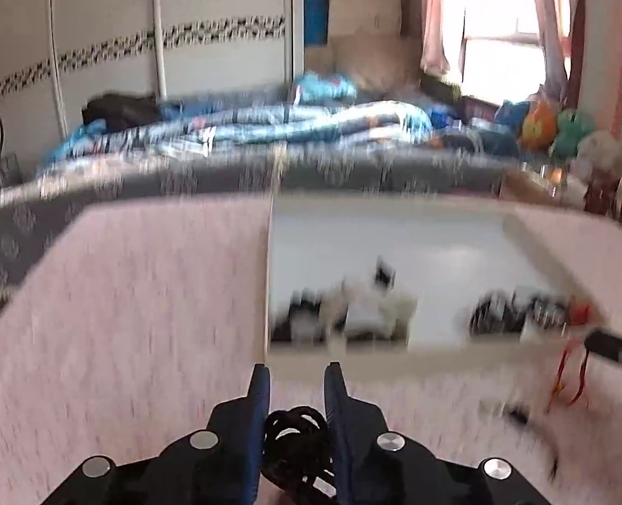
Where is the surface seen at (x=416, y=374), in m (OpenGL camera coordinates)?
(0.080, -0.090, -0.246)

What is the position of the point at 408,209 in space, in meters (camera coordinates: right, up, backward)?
(0.125, 0.057, -0.444)

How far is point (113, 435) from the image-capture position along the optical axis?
0.610 feet

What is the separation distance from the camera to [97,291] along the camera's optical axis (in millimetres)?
314

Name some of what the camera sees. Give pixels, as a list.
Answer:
- black braided cord (296, 438)

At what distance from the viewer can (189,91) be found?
7.836 feet

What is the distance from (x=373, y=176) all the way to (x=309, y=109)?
0.964 meters

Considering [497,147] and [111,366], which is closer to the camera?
[111,366]

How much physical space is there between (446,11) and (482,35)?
0.983ft

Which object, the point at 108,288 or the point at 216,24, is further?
the point at 216,24

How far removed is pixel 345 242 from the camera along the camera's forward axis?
1.316ft

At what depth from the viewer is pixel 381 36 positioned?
2292 millimetres

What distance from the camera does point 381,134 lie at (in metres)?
1.330

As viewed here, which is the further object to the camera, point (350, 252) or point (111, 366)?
point (350, 252)

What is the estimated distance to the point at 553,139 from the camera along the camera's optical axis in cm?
110.2

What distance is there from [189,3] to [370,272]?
2686mm

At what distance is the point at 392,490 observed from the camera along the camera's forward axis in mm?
59

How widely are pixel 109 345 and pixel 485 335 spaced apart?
316 mm
